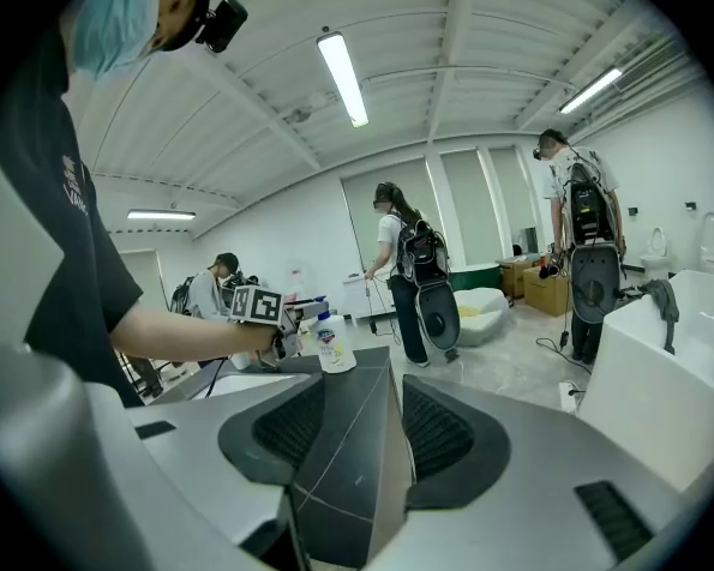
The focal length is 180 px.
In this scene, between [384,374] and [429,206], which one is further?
[429,206]

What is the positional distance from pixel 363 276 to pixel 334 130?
7.082ft

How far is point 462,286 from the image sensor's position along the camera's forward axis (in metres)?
2.22

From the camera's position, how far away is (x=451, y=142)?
8.045ft

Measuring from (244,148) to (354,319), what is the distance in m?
2.94

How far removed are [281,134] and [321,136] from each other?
69.8 cm

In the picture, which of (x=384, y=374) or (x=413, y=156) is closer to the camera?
(x=384, y=374)

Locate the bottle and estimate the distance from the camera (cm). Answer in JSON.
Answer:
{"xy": [333, 342], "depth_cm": 42.2}

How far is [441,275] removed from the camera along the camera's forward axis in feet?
3.94

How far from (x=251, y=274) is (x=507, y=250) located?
4890 mm

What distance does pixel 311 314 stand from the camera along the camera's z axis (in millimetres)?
393

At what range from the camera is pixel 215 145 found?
1.57m

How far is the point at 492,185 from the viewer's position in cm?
243.0

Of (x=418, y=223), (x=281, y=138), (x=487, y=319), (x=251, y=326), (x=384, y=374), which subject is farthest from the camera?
(x=281, y=138)

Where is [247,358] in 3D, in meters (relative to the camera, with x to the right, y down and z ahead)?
(-0.407, 0.270, 0.591)

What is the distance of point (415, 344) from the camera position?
145.8 cm

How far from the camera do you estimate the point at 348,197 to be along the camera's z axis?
3.07 meters

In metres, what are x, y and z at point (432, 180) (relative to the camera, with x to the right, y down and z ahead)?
(1.265, -1.770, 2.671)
